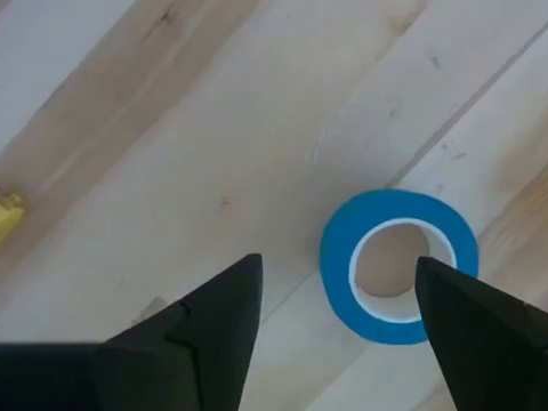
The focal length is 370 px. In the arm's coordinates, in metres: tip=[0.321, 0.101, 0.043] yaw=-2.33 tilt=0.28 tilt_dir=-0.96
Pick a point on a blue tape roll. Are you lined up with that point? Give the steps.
Blue tape roll: at (399, 265)
Going straight down, the gripper lands at: (328, 250)
Gap right in the picture ≈ 0.034 m
Gap up in the picture ≈ -0.012 m
Picture right, in the arm's axes = (cos(yaw), sin(yaw)) = (cos(-2.33), sin(-2.33)) = (-0.688, -0.725)
Picture up, in the arm's axes = (-sin(yaw), cos(yaw)) = (0.725, -0.688)
Move = gap right · picture right + gap up · picture up = 0.034 · (-0.688, -0.725) + (-0.012) · (0.725, -0.688) = (-0.032, -0.016) m
Target = tip + move = (0.321, 0.101) + (-0.032, -0.016) = (0.289, 0.085) m
Length of the move = √((-0.032)² + (-0.016)²) = 0.036 m
Lined up (within 0.02 m)? 0.036 ≥ 0.02, so no
